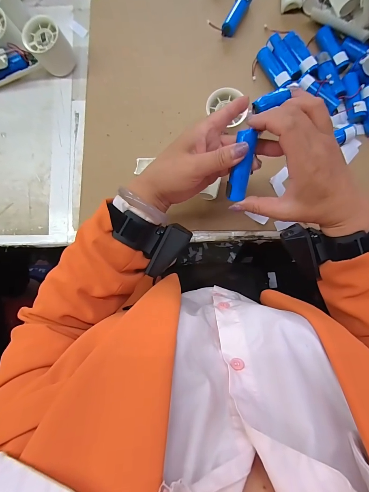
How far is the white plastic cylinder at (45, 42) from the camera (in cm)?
38.7
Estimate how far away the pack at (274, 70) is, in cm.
38.9
